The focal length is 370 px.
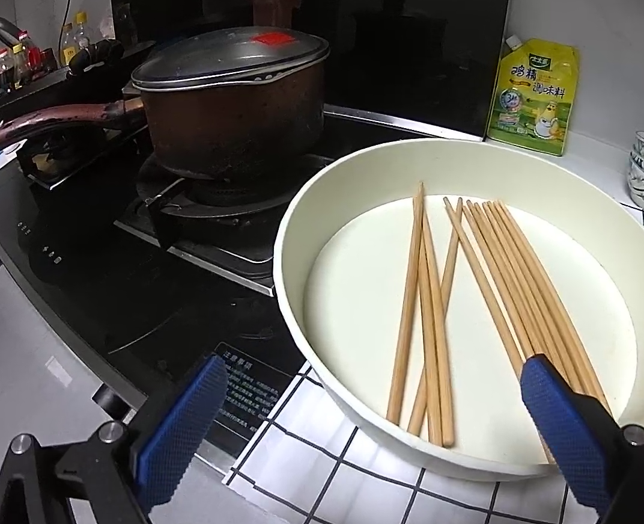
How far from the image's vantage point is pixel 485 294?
9.78 inches

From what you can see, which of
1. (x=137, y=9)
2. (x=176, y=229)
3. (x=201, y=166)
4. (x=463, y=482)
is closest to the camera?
(x=463, y=482)

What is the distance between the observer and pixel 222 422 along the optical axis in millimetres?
216

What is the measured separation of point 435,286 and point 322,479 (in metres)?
0.150

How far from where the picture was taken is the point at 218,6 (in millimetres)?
543

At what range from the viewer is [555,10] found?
36.3 cm

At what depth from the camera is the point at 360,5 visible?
1.448ft

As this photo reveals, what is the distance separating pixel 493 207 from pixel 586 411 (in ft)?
0.953

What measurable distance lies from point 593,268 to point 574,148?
1.049 feet

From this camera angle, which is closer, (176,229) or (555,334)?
(555,334)

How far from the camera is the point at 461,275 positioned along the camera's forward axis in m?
0.265

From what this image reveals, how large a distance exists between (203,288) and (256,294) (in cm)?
4.9

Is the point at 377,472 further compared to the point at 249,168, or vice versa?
the point at 249,168

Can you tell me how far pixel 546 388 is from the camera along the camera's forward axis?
3.24 inches

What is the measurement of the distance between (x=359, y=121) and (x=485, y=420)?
49.2 cm

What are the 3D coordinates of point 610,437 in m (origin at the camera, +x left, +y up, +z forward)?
(-0.060, -0.039, 0.055)

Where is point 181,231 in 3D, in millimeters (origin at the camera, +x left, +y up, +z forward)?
(137, 28, 339)

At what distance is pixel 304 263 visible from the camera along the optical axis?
0.876ft

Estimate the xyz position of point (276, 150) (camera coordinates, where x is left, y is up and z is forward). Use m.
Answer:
(0.042, 0.096, 0.309)

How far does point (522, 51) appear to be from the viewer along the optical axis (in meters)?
0.422

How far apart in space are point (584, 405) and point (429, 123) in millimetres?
519

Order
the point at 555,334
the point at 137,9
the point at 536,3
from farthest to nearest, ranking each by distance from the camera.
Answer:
the point at 137,9, the point at 536,3, the point at 555,334

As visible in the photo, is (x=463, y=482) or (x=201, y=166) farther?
(x=201, y=166)
